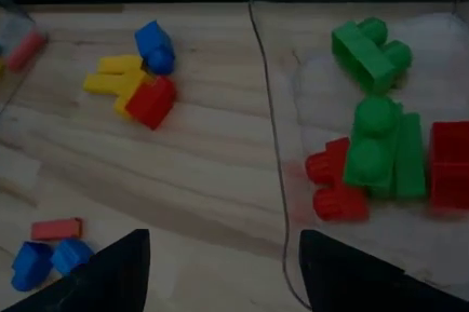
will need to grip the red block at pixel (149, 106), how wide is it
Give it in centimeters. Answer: The red block at pixel (149, 106): about 4.4 cm.
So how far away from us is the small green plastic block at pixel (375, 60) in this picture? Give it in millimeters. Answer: Close to 290 mm.
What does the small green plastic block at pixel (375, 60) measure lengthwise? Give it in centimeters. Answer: I'd put the small green plastic block at pixel (375, 60) at 6.6 cm.
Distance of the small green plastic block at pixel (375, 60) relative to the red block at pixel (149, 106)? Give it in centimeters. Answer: ~22.6 cm
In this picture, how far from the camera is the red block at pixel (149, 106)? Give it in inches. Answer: Somewhere near 15.5 in.
